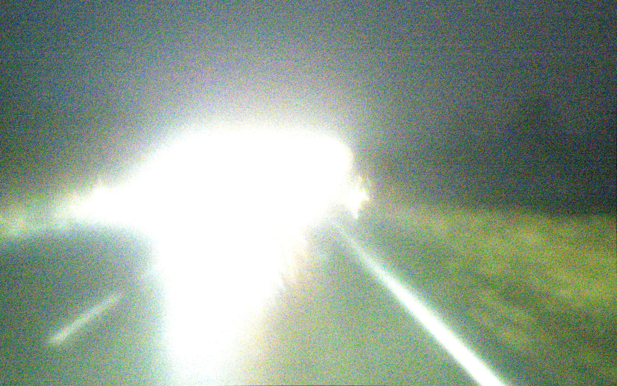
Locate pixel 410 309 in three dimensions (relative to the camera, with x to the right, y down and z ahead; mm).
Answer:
(1184, 1356, 12478)

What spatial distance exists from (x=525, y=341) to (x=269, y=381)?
3.20 meters

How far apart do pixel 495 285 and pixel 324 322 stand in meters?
6.31

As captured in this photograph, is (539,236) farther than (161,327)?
Yes

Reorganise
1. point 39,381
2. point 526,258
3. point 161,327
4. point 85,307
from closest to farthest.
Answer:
point 39,381 < point 161,327 < point 85,307 < point 526,258

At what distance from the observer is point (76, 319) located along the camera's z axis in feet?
38.3

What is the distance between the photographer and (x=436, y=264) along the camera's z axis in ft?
64.8

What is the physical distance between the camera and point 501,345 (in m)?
10.3

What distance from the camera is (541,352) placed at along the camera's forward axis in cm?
1003

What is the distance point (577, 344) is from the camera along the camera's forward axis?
1061cm

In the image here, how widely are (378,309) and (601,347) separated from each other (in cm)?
298

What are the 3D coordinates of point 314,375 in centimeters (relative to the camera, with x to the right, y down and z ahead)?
(6, 143, 849)

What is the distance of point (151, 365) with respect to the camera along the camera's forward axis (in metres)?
8.77

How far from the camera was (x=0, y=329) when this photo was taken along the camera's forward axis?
35.6ft

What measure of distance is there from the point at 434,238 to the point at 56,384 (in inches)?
816

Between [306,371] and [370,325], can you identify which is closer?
[306,371]

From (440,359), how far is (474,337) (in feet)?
4.22

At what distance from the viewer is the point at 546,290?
54.3 ft

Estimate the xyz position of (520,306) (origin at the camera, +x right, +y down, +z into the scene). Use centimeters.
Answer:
(258, 140, 1329)

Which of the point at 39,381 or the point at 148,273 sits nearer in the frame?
the point at 39,381

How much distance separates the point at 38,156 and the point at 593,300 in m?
32.4

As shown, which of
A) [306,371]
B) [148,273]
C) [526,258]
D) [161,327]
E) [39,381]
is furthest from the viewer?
[526,258]

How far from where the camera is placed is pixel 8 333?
422 inches
